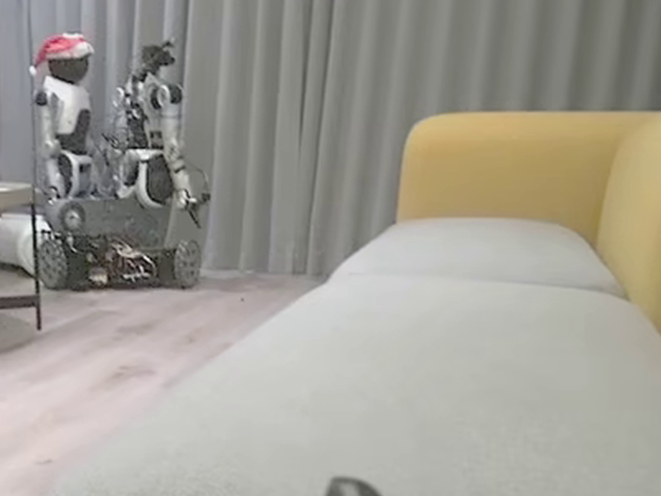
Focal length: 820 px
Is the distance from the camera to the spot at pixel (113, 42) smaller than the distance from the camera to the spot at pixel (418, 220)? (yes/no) No
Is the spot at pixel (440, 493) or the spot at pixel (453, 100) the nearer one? The spot at pixel (440, 493)
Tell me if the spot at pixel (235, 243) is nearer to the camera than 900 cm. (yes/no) Yes
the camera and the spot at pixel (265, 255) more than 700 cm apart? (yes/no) No
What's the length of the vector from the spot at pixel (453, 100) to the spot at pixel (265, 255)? Approximately 99 cm
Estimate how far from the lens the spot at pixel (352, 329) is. Approximately 105 cm
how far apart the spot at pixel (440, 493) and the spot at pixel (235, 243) Approximately 337 cm
